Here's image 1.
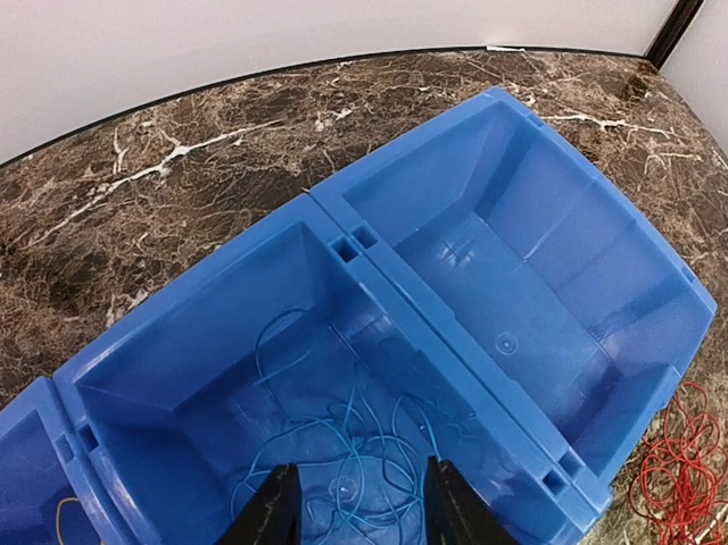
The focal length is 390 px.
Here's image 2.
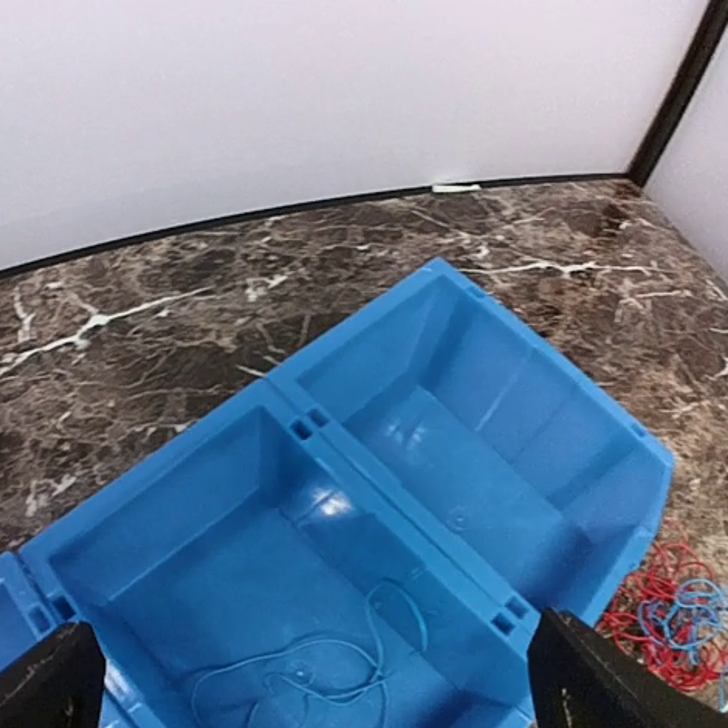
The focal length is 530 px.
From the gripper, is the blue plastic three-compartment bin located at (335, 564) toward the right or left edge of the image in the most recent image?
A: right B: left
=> A
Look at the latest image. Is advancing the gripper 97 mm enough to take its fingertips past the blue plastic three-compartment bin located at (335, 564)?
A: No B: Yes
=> A
